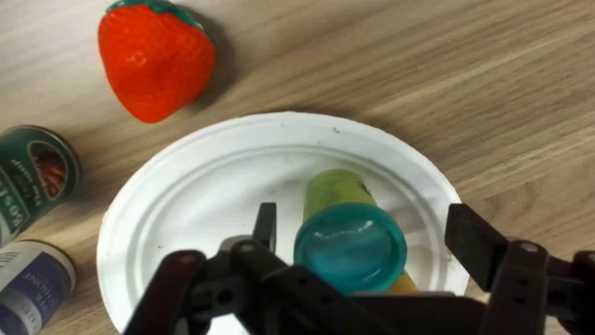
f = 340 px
### Determine whether the teal-lidded tub at <350, 246> or the spot at pixel <319, 304> is closer to the camera. Reply in plain English.
From the camera's viewpoint, the closer of the teal-lidded tub at <350, 246> and the spot at pixel <319, 304> is the spot at pixel <319, 304>.

### Find the depth of the spot at pixel <247, 244>. I need it in centimetres. Reply in plain English.
In this image, the depth of the spot at pixel <247, 244> is roughly 11.6cm.

### Find the distance between the spot at pixel <470, 227> and the camera. I need it in centimetres. Reply in plain English.
From where the picture was taken, the spot at pixel <470, 227> is about 13.8cm away.

### What's the camera's distance to the spot at pixel <456, 268>? I need it in centimetres. Reply in plain English.
The depth at the spot at pixel <456, 268> is 19.9cm.

### For the spot at pixel <259, 315> and the spot at pixel <221, 172>, which is farther from the camera? Reply in plain English.
Of the spot at pixel <259, 315> and the spot at pixel <221, 172>, the camera is farther from the spot at pixel <221, 172>.

### Let me know the depth of the spot at pixel <256, 156>. I need it in centimetres. Reply in plain English.
In camera coordinates, the spot at pixel <256, 156> has a depth of 17.5cm.

